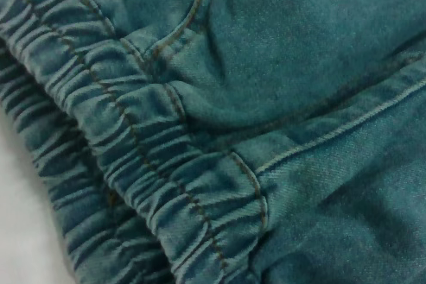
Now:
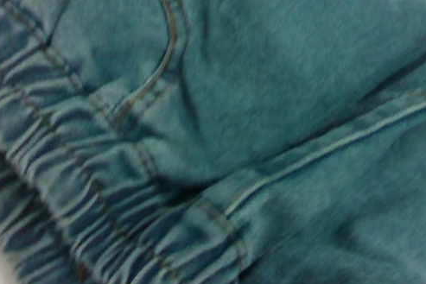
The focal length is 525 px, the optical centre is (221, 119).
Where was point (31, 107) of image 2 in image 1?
[67, 45]
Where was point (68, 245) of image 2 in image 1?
[102, 172]
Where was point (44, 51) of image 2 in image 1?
out of view
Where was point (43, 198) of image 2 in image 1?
[80, 126]
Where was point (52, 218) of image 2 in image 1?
[87, 146]
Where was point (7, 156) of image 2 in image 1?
[46, 87]
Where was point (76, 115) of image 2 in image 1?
[109, 55]
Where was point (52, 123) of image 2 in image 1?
[87, 60]
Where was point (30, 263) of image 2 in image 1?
[64, 188]
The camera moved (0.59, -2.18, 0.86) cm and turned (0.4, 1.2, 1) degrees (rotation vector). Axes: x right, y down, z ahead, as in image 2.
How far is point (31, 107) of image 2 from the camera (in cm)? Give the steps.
Same point in image 1: (67, 45)
Lens distortion: small
Corrected for the turn = (67, 45) rotated by (-0.4, -1.2, -1) degrees = (54, 51)
Parallax in y = 51 - 107 = -56 px
Pixels from centre = 51 - 119 = -68 px
Depth = (focal length * move down - pixels from centre * move ahead) / parallax = (525 * (-2.18) - (-68) * 0.86) / (-56) = (-1144.5 - (-58.48)) / (-56) = -1086.02 / (-56) = 19.4 cm
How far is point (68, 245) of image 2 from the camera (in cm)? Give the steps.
Same point in image 1: (102, 172)
Lens distortion: small
Corrected for the turn = (102, 172) rotated by (-0.4, -1.2, -1) degrees = (91, 178)
Parallax in y = 178 - 245 = -67 px
Pixels from centre = 178 - 119 = 59 px
Depth = (focal length * move down - pixels from centre * move ahead) / parallax = (525 * (-2.18) - 59 * 0.86) / (-67) = (-1144.5 - 50.74) / (-67) = -1195.24 / (-67) = 17.8 cm
